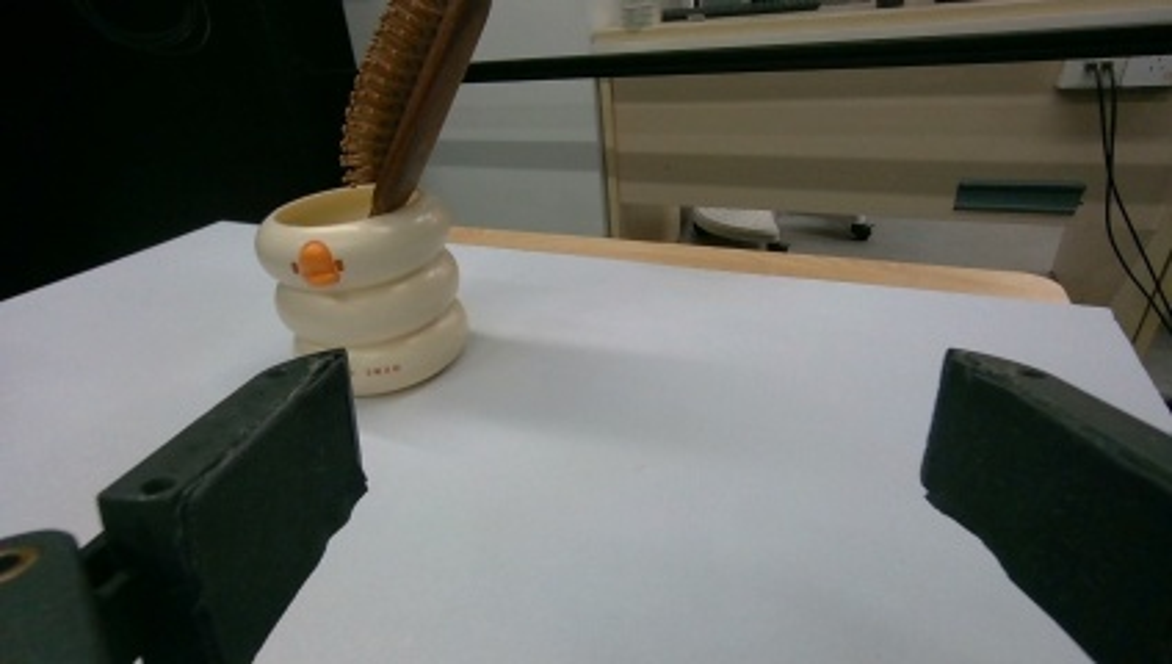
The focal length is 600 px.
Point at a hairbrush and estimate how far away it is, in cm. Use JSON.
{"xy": [424, 40], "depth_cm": 26.6}
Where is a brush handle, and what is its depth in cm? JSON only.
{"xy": [432, 117], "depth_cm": 28.9}
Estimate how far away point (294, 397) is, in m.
0.076
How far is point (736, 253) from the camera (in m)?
0.534
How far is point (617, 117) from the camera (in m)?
1.509
